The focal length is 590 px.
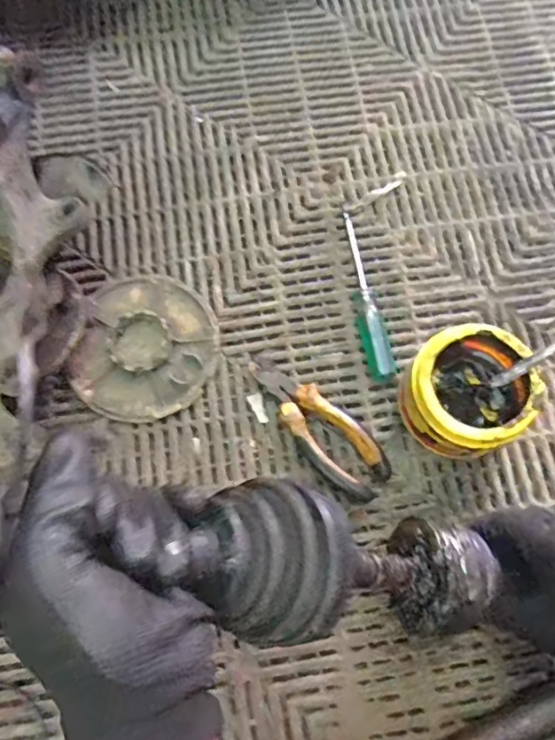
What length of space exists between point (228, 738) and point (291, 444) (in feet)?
0.772

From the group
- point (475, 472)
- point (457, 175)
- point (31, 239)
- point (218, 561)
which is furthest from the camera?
point (457, 175)

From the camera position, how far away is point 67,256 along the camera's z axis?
22.57 inches

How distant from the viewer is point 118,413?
0.523 metres

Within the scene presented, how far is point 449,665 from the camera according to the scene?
1.550ft

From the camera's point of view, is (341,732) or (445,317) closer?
(341,732)

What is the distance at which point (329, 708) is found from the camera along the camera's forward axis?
460 millimetres

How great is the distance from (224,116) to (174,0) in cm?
16.3

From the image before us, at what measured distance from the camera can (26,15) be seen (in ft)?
2.084

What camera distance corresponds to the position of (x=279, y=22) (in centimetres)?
65.0

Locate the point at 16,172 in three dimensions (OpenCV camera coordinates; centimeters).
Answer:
(-19.5, -14.8, 43.9)

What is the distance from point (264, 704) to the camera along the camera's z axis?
463mm

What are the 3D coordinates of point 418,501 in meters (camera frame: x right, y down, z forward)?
(0.123, 0.115, 0.511)

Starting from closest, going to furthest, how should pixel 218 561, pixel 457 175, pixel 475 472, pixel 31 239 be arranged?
pixel 218 561, pixel 31 239, pixel 475 472, pixel 457 175

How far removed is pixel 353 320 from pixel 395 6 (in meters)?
0.383

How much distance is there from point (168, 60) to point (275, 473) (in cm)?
45.4

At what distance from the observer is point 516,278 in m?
0.575

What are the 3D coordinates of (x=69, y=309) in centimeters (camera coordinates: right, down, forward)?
(-17.4, -5.1, 49.2)

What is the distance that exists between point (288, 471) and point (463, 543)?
6.45 inches

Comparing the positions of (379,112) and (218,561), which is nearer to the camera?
(218,561)

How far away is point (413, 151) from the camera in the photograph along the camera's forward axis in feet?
2.004

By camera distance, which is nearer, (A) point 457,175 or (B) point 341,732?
(B) point 341,732

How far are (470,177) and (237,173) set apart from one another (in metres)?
0.239
